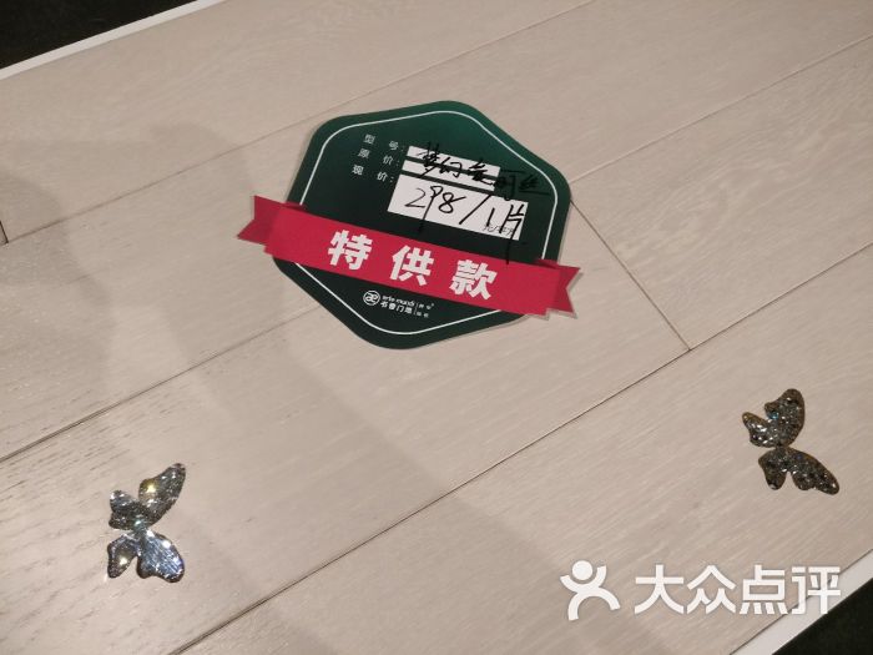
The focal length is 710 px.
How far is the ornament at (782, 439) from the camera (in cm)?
53.0
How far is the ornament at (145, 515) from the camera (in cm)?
48.8
